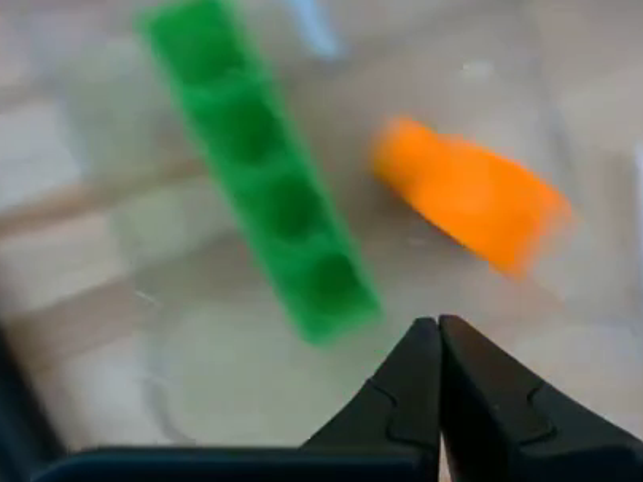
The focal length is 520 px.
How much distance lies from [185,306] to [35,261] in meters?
0.065

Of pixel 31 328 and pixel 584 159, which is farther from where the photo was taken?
pixel 31 328

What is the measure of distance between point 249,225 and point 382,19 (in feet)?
0.338

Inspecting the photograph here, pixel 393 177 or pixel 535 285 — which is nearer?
pixel 393 177

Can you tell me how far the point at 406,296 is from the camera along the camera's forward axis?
0.228 m

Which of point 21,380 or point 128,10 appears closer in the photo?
point 128,10

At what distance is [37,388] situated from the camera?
0.802 ft

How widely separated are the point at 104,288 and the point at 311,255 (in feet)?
0.337

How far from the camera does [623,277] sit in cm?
22.0

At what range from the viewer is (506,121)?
0.705ft

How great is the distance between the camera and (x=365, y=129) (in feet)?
0.720

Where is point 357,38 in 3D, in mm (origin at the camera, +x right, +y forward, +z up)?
(15, 215, 84)

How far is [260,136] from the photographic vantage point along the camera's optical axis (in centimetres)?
18.8

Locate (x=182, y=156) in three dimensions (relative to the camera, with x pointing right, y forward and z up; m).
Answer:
(-0.057, 0.226, 0.035)

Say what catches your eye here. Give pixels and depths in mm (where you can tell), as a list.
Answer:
- clear tray (196, 385)
- long green block (257, 163): 188 mm
- orange block (470, 191): 173 mm

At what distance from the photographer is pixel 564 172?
216mm

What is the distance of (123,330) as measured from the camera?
238mm

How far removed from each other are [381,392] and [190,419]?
0.193 metres
